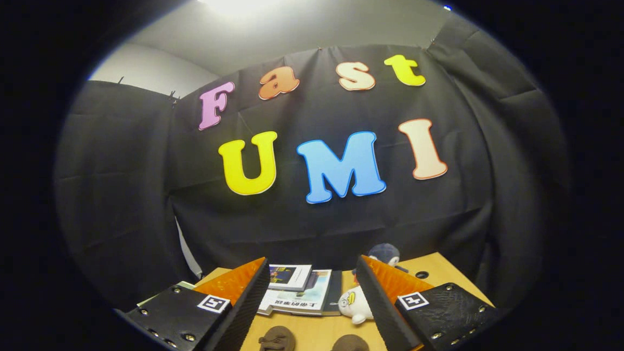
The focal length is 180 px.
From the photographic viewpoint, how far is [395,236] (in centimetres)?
65.5

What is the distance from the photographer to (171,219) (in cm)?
85.9

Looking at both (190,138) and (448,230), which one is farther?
(190,138)

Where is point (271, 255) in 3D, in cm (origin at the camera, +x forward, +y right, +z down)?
(75.5, -19.6, 43.7)

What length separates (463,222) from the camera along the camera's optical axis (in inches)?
22.96

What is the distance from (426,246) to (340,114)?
79.4 centimetres

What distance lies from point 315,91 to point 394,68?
502 mm

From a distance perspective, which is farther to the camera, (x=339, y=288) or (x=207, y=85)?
(x=207, y=85)

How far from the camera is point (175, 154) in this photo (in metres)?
0.952

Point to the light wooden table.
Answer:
(316,334)

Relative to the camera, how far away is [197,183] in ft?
2.881

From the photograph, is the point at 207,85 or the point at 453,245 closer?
the point at 453,245

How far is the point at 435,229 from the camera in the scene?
0.615 m

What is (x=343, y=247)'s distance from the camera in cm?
69.7

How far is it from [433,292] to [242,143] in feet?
3.046

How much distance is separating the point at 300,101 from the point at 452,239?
1068 millimetres

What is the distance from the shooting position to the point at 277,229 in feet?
2.506

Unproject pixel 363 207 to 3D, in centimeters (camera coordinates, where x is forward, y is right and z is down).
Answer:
(70.1, 21.4, 15.0)
